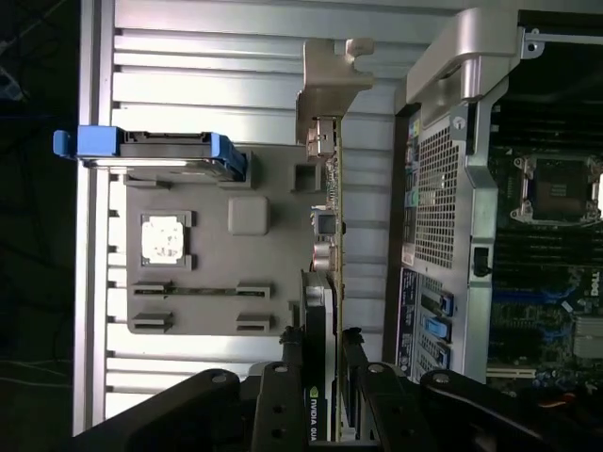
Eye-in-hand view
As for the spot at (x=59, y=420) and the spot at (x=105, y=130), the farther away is the spot at (x=59, y=420).
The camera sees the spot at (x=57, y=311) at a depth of 1275 millimetres.
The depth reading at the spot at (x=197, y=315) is 414 millimetres.
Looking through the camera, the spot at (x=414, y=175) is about 369 millimetres away.
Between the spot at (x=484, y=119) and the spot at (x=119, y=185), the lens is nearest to the spot at (x=484, y=119).
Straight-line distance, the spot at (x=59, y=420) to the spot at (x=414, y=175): 1550 millimetres.
